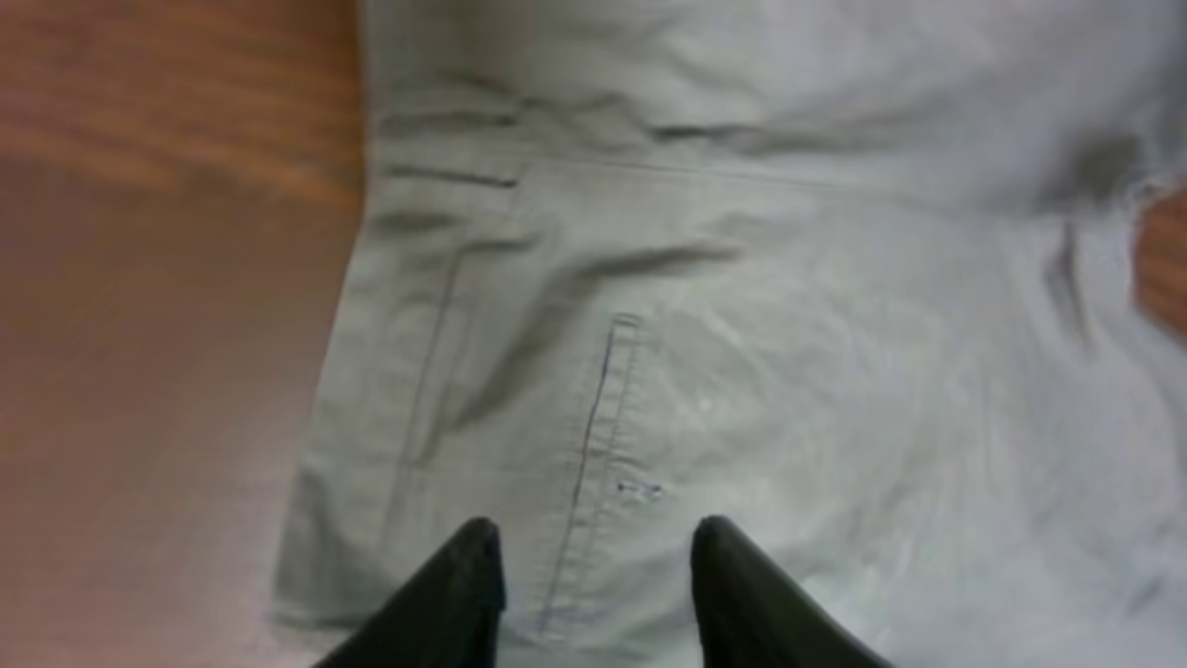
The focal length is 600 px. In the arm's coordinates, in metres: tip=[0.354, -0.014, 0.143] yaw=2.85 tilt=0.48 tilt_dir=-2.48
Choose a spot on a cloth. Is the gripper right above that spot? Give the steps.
Cloth: pixel (735, 294)
Where the gripper would land: (485, 394)
Error right in the image ≈ 0.106 m
Error up in the image ≈ 0.041 m
Image right, in the arm's axes = (cos(yaw), sin(yaw)) = (cos(2.85), sin(2.85)) = (-0.958, 0.287)
Image up, in the arm's axes = (-sin(yaw), cos(yaw)) = (-0.287, -0.958)
Move = error right · image right + error up · image up = 0.106 · (-0.958, 0.287) + 0.041 · (-0.287, -0.958) = (-0.113, -0.009) m
New position = tip + move = (0.354, -0.014) + (-0.113, -0.009) = (0.241, -0.023) m
Length of the move = √((-0.113)² + (-0.009)²) = 0.113 m
Lined up (within 0.02 m)? 0.113 ≥ 0.02, so no
